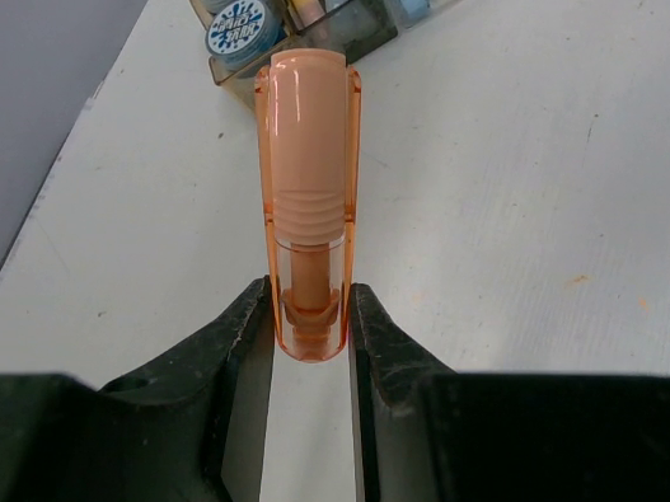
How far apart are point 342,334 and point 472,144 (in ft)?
0.897

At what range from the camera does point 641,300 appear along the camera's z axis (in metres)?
0.301

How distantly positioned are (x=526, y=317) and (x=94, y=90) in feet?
1.921

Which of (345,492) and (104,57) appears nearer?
(345,492)

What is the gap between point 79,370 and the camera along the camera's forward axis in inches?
18.02

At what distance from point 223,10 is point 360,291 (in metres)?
0.394

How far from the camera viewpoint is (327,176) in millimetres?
126

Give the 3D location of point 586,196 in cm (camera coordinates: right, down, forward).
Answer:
(16.9, -3.7, 33.4)

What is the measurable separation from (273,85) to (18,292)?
20.82 inches

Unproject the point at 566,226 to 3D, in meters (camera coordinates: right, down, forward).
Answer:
(0.154, -0.016, 0.332)

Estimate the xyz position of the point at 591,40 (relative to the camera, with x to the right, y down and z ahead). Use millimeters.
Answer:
(193, -159, 370)

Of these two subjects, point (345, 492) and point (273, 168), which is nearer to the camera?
point (273, 168)

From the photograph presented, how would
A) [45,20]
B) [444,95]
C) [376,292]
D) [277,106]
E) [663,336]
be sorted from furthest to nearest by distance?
[45,20]
[444,95]
[376,292]
[663,336]
[277,106]

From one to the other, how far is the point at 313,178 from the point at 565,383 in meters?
0.098

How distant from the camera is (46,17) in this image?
0.561m

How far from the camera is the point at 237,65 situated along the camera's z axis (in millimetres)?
424

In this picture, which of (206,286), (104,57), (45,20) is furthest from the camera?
(104,57)

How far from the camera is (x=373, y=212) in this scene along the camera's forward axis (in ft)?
1.292

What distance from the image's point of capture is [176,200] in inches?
19.05

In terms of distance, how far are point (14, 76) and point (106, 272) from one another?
264mm

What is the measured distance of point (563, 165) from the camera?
13.65 inches

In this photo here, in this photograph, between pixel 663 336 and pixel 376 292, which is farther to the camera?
pixel 376 292

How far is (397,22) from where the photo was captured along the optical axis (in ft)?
1.414
